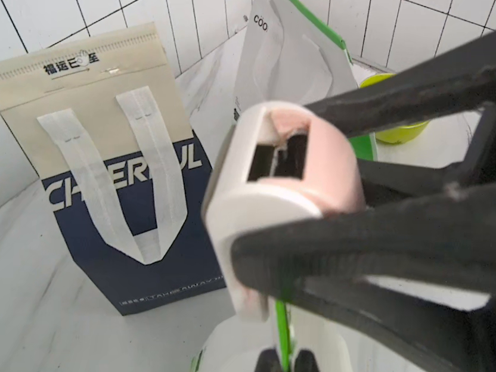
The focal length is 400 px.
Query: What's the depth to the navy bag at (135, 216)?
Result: approx. 32.8 cm
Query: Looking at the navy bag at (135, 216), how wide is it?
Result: approx. 12.4 cm
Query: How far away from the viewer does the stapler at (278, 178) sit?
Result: approx. 8.7 cm
